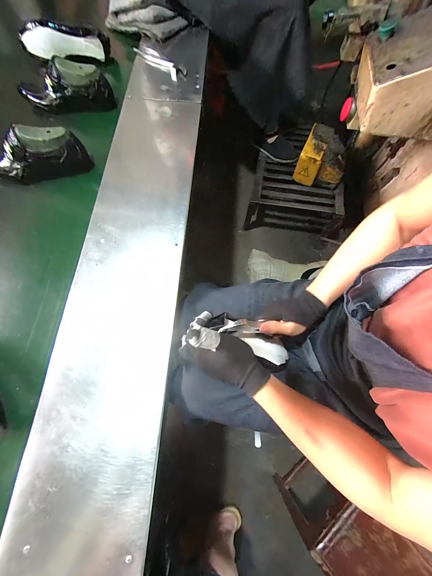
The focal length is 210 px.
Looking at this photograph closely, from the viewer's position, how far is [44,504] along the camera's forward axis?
0.34 metres

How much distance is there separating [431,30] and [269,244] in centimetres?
88.5

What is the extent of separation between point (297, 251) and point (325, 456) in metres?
1.16

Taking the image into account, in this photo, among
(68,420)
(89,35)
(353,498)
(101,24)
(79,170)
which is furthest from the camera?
(101,24)

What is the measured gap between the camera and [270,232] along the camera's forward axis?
1292mm

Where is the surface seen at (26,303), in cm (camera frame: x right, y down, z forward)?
(-41.3, 3.3, 46.4)

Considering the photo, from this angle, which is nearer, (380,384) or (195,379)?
(380,384)

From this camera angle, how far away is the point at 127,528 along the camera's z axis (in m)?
0.33

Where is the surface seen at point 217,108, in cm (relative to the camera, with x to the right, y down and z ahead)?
(0.8, -85.1, 101.2)

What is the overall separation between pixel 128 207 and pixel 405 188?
3.816 feet

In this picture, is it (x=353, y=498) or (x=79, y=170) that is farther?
(x=79, y=170)

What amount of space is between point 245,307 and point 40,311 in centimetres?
44.4

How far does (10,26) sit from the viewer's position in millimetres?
1011

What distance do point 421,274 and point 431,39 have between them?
0.76 m

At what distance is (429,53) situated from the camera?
53.3 centimetres

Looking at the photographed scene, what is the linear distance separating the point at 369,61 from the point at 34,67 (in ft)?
5.25

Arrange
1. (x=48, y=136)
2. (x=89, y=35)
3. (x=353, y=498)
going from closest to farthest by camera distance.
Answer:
(x=353, y=498) → (x=48, y=136) → (x=89, y=35)

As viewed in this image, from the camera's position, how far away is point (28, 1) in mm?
1000

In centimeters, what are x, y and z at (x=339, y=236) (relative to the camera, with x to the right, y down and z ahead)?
(69.6, -28.6, 119.8)

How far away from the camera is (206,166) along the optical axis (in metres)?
1.24

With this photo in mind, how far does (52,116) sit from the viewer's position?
65.7cm

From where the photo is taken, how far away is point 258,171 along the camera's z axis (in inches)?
49.15

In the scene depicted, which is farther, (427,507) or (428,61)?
(428,61)
